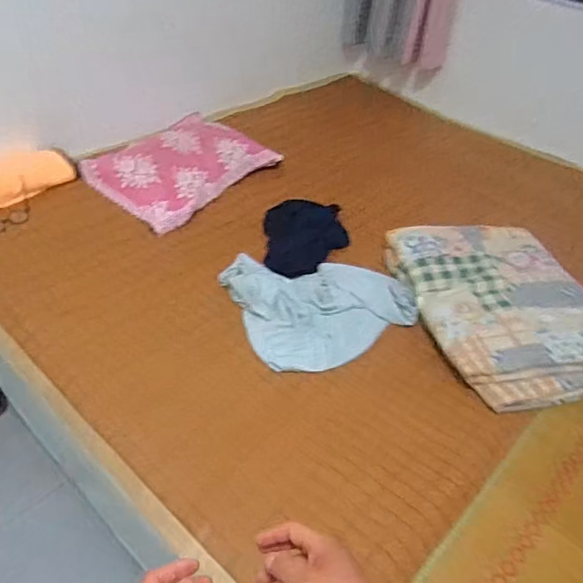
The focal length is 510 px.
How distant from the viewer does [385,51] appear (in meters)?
2.28

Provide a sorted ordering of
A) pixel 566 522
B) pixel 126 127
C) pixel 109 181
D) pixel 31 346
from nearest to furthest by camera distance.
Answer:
1. pixel 566 522
2. pixel 31 346
3. pixel 109 181
4. pixel 126 127

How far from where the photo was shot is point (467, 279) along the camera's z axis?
1.28 meters

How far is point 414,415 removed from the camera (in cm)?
99.5

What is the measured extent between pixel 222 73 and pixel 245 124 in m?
0.25

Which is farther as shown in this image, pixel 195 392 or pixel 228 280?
pixel 228 280

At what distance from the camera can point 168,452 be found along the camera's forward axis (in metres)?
0.90

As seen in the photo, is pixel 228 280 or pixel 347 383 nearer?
pixel 347 383

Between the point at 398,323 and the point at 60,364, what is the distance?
75.4cm

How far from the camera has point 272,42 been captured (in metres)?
2.30

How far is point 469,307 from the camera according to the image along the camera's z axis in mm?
1204

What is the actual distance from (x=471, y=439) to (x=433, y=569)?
0.874ft

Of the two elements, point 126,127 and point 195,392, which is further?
point 126,127

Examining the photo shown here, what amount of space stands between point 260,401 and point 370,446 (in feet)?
0.75

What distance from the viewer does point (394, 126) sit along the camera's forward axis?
2.17 m

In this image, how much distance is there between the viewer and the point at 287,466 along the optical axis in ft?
2.94

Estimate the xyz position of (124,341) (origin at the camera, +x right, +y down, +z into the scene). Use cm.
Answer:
(-36.7, 11.2, 110.7)

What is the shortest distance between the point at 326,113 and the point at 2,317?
1564 millimetres

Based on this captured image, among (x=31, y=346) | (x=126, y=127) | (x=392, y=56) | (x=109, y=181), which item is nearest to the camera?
(x=31, y=346)

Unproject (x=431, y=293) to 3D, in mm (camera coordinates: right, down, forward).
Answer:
(337, 9, 1235)

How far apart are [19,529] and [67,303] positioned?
64.5cm

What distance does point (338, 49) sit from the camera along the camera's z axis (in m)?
2.39

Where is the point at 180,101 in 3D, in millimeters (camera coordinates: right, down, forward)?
(-467, -784, 2194)
